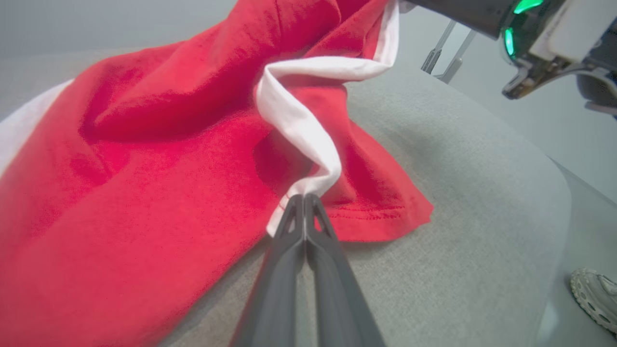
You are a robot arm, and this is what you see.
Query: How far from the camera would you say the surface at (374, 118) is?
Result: About 25.9 cm.
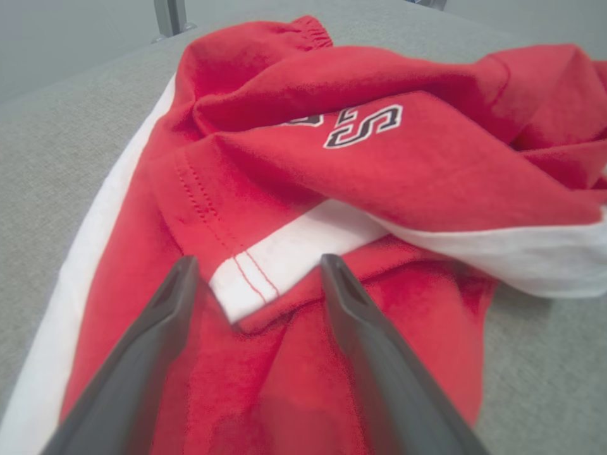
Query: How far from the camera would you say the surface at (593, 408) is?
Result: About 12.6 cm.
